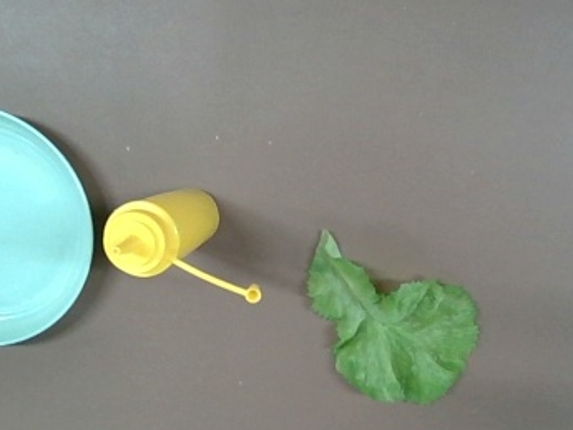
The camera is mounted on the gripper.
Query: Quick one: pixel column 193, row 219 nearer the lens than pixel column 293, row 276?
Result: yes
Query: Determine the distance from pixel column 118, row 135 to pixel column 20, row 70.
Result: 9.3 cm
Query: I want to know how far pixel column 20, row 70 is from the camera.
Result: 54.2 cm
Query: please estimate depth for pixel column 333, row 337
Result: 54.5 cm
